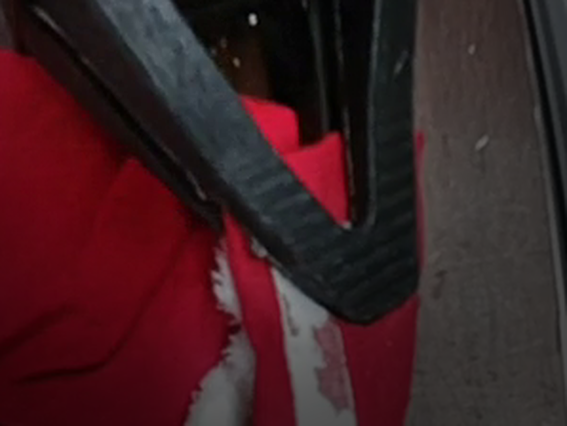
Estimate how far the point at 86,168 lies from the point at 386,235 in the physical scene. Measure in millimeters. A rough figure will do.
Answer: 67 millimeters.
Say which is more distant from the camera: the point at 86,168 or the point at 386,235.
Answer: The point at 86,168.
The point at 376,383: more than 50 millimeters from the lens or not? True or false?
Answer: True.
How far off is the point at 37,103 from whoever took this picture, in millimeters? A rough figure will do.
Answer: 135 millimeters.
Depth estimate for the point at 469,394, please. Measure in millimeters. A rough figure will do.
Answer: 117 millimeters.
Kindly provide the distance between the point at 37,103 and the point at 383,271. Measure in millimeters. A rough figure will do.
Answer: 85 millimeters.
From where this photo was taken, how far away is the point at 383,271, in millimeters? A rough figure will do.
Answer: 103 millimeters.
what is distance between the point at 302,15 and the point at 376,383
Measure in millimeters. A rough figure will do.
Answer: 67 millimeters.
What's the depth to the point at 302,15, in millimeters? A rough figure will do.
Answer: 116 millimeters.
